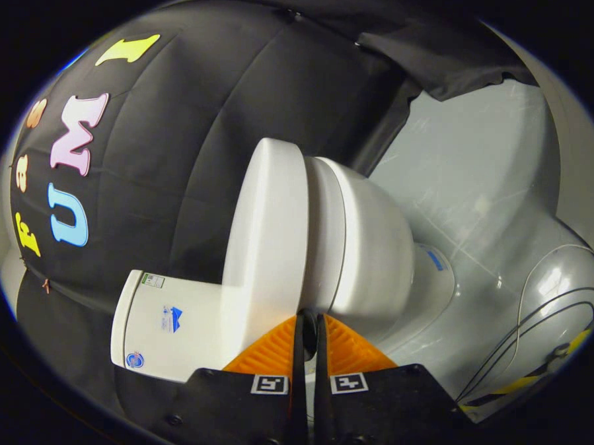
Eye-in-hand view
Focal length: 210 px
**Question:** depth of the black cloth wall near (199, 150)
(in millimetres) Roughly is fine. Tell me briefly.
**Answer:** Estimated at 635 millimetres.

**Question:** depth of point (154, 175)
(in millimetres) Roughly is fine. Answer in a sentence.
**Answer:** I'd estimate 612 millimetres.

**Question:** How far is the shiny grey floor near (476, 183) from where the picture was taken in millimetres? Roughly is fine. Answer in a sentence.
**Answer:** The shiny grey floor near (476, 183) sits about 471 millimetres away.

**Question:** which of point (390, 366) and point (436, 160) does the camera see from farther away
Answer in a sentence.
**Answer:** Point (436, 160) is further away.

**Question:** Tell me the distance from the viewpoint to point (323, 115). (in millimetres) Roughly is fine. Tell me briefly.
**Answer:** 711 millimetres.

**Question:** Which is closer to the camera if you compare point (240, 111) and point (238, 174)? Answer in a sentence.
**Answer:** Point (240, 111) is nearer the lens.

